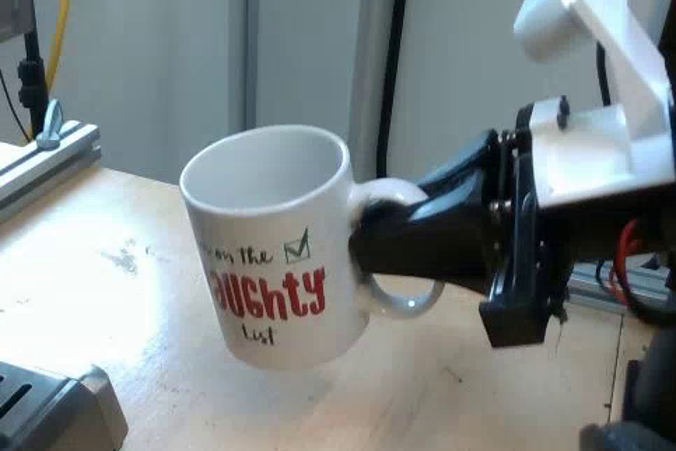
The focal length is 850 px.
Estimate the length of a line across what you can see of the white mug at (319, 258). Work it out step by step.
Physical span ≈ 11.6 cm
Endpoints: (280, 125), (346, 350)
Span in pixels = √((346 − 280)² + (350 − 125)²) = 234 px
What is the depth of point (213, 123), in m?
1.406
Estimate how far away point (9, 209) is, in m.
0.657
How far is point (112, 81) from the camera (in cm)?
144.1
